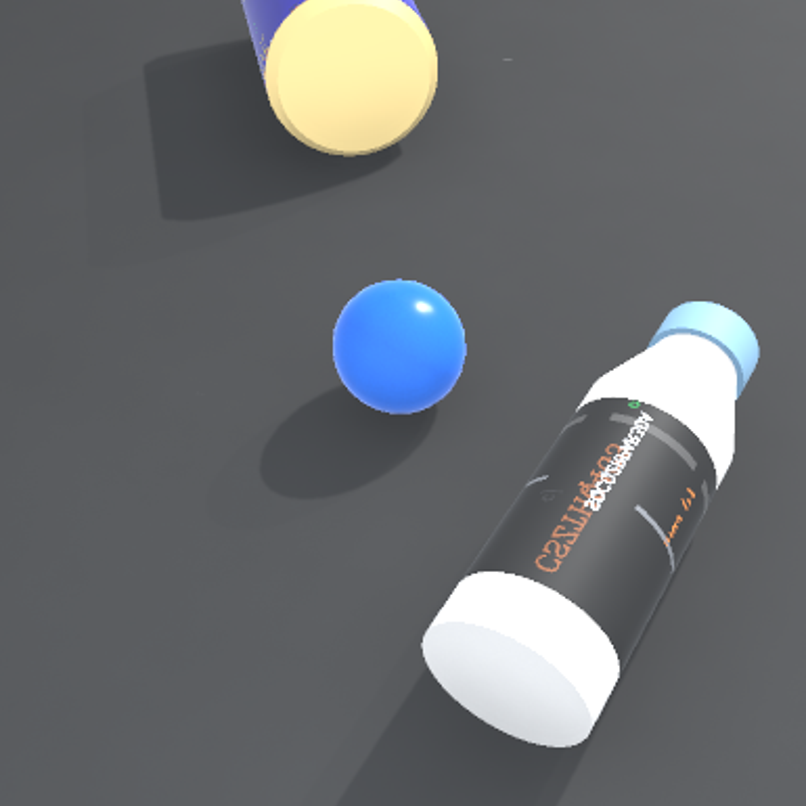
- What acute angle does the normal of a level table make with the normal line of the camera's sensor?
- about 47 degrees
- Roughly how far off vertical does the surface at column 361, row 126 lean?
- about 0 degrees
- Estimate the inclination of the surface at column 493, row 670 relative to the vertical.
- about 0 degrees
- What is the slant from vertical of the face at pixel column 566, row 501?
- about 80 degrees
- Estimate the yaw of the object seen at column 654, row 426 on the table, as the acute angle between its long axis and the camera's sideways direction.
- about 58 degrees
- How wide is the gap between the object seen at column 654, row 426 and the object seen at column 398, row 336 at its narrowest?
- about 4.2 cm
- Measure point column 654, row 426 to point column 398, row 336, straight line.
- about 8.1 cm
